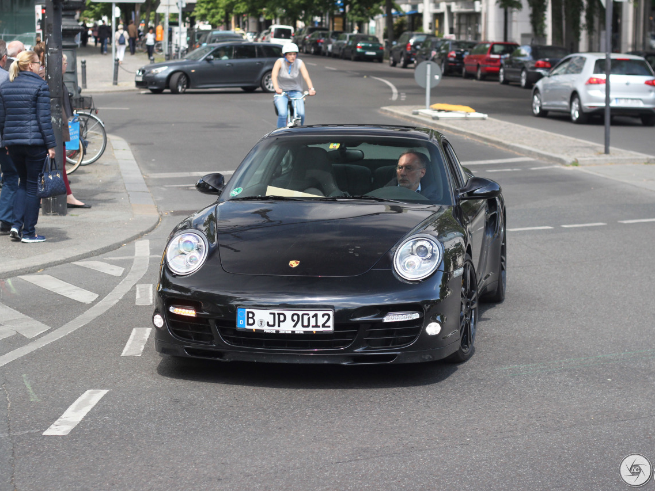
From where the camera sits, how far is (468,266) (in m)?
5.55

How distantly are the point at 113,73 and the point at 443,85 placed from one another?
12782 millimetres

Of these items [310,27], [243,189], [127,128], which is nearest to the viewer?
[243,189]

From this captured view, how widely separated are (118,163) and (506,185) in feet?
20.4

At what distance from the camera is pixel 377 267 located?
5084 millimetres

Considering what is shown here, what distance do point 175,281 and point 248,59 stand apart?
27821mm

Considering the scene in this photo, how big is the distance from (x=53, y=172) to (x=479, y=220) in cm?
506

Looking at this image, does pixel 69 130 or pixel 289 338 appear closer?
pixel 289 338

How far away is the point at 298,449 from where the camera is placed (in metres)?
4.18

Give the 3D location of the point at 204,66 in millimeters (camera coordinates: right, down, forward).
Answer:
(-3986, -5793, 31549)

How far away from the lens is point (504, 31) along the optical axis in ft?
181

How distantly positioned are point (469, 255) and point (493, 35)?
2493 inches

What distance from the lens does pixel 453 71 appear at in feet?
147

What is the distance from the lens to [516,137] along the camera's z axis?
19.1 m

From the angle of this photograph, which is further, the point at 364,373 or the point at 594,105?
the point at 594,105

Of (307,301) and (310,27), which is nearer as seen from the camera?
(307,301)

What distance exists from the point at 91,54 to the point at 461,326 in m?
61.9

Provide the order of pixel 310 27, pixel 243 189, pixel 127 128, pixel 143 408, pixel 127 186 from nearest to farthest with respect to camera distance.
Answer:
pixel 143 408 < pixel 243 189 < pixel 127 186 < pixel 127 128 < pixel 310 27

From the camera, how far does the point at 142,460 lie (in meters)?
4.04

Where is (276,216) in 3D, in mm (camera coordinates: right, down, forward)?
(-296, -166, 5635)

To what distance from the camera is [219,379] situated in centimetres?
522

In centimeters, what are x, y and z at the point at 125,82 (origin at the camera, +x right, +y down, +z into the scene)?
(-750, -605, 3622)

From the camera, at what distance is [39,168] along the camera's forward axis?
9.20m
